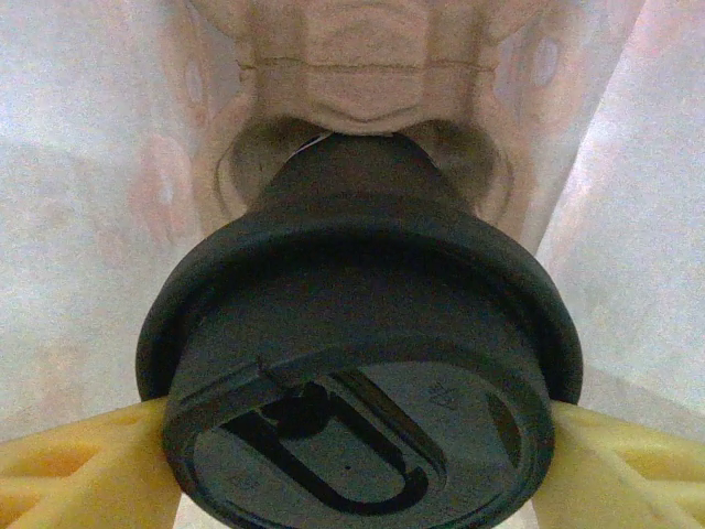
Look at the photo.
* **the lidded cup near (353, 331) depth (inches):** 2.4
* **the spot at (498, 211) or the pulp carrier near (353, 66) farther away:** spot at (498, 211)
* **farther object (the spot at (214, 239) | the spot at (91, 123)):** spot at (91, 123)
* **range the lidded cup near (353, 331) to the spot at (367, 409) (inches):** 0.6
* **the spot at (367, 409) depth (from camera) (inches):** 2.7
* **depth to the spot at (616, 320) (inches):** 8.4
